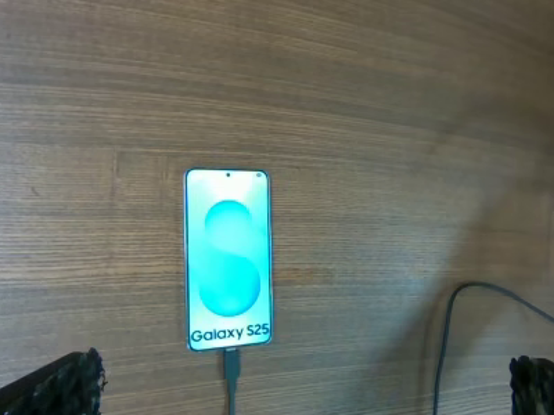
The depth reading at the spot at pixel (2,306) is 32 cm.
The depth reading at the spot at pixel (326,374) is 40 cm.
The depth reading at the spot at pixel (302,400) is 39 cm.
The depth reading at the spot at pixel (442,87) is 47 cm.
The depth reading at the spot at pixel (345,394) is 41 cm.
